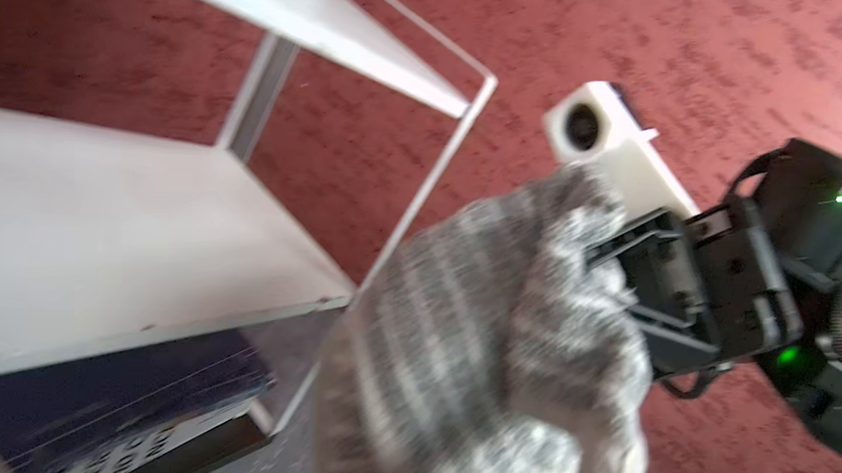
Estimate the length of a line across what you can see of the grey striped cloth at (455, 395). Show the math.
Physical span ≈ 11.0 cm
Edge pixels: (317, 418), (649, 364)
Span in the image = √((649 - 317)² + (418 - 364)²) = 336 px
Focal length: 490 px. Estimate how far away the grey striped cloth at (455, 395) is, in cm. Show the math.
Distance = focal length × physical span / span in the image = 490 × 11.0 / 336 = 16.0 cm
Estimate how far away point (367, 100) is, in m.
0.716
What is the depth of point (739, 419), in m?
0.656
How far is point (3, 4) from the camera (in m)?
0.433
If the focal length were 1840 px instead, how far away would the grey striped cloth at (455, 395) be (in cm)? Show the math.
Distance = focal length × physical span / span in the image = 1840 × 11.0 / 336 = 60.2 cm
